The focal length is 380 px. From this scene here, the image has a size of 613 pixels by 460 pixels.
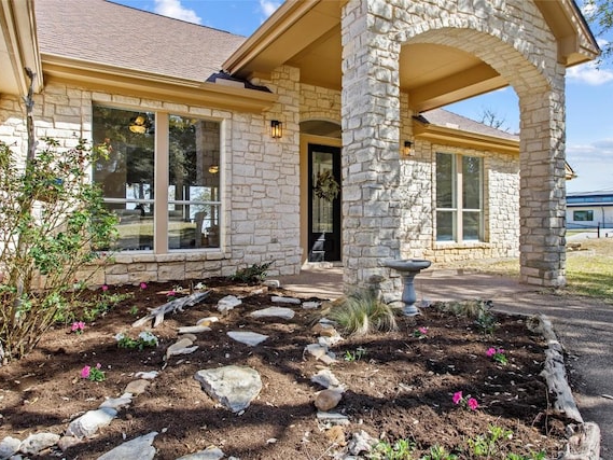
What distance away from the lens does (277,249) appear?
6.34 meters

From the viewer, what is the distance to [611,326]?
3743mm

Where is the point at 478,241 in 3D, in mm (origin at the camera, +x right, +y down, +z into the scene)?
(4231, 292, 9601)

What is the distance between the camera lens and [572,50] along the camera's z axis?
569cm

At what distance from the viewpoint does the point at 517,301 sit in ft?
15.5

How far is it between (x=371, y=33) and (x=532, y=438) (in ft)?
11.9

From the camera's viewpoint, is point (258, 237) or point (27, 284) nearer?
point (27, 284)

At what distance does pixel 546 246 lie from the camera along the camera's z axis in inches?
222

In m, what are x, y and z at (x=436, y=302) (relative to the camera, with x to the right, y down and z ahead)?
(1.41, 0.78, 4.22)

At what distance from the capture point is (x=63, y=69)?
15.0 feet

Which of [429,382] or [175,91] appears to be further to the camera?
[175,91]

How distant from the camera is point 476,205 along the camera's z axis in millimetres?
9599

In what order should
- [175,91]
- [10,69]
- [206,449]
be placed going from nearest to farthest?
[206,449]
[10,69]
[175,91]

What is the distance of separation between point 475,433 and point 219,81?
5.42m

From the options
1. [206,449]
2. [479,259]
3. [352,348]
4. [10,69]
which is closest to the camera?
[206,449]

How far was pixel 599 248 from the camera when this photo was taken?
38.4 feet

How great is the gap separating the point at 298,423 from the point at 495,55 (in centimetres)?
550

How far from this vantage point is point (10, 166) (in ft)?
8.70

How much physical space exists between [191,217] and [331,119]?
338 centimetres

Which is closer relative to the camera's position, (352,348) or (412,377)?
(412,377)

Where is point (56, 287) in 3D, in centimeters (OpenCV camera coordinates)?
(-175, 40, 265)

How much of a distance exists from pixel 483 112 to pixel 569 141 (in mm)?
22501

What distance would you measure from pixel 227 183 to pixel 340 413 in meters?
4.45
